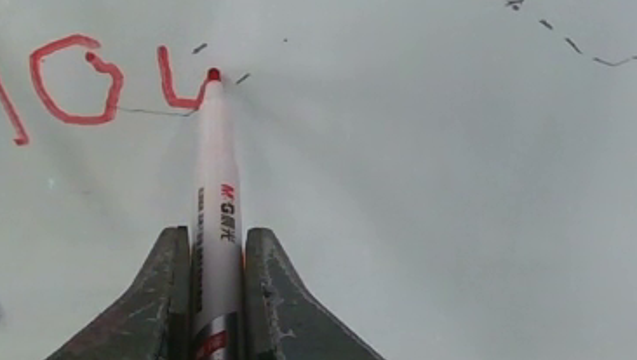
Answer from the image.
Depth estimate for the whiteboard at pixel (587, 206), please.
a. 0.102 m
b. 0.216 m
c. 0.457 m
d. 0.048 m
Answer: b. 0.216 m
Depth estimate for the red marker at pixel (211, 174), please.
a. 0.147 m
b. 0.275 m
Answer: a. 0.147 m
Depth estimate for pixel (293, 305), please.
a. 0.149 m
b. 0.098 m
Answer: b. 0.098 m
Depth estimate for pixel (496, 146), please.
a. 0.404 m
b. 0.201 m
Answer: b. 0.201 m
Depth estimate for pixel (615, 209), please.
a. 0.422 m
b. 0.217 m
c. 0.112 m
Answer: b. 0.217 m
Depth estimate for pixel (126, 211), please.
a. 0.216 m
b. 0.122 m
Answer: a. 0.216 m
